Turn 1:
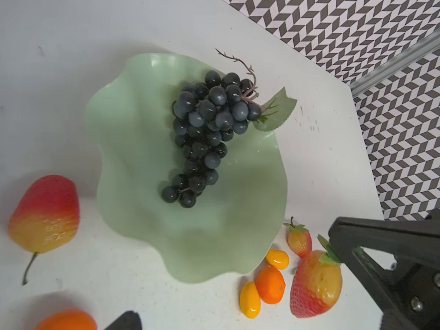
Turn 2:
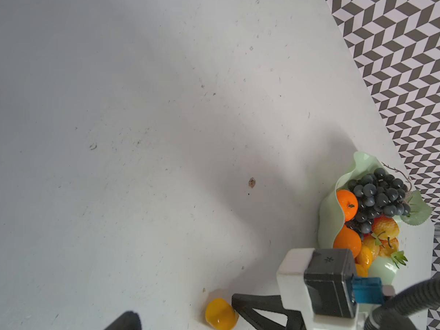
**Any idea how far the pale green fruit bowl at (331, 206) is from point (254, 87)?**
18 centimetres.

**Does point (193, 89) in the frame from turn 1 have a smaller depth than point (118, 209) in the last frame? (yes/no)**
No.

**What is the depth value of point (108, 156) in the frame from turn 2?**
21 centimetres.

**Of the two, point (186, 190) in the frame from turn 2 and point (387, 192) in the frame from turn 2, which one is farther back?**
Point (387, 192) in the frame from turn 2.

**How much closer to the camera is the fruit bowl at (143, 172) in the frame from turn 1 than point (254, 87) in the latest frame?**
5 centimetres.

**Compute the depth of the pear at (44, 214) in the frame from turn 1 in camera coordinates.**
19 centimetres.

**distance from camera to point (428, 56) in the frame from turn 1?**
62 centimetres.

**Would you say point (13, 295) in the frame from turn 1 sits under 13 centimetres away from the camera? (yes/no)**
No.

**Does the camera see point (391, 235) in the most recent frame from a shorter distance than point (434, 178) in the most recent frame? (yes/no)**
Yes.

